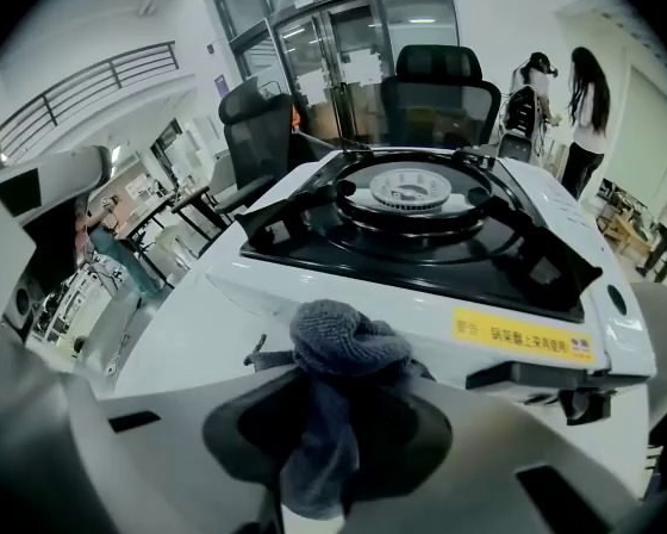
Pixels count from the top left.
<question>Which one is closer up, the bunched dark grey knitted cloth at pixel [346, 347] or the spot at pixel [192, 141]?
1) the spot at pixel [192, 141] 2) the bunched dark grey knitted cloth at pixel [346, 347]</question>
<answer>2)</answer>
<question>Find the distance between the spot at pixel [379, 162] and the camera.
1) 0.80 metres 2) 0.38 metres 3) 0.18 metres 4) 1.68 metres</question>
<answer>3)</answer>
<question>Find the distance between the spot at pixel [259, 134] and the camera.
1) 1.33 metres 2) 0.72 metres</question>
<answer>2)</answer>
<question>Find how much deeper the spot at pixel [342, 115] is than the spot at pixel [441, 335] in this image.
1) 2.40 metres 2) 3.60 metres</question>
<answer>1)</answer>
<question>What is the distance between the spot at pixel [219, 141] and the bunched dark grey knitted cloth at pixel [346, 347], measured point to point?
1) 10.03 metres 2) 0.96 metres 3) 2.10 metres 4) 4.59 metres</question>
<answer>4)</answer>
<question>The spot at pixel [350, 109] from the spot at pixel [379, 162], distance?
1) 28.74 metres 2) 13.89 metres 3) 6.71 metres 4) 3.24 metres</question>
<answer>4)</answer>
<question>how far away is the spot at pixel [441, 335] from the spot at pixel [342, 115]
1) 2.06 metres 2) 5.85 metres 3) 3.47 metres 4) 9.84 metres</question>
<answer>3)</answer>
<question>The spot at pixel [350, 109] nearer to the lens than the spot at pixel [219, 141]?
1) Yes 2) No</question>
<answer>1)</answer>
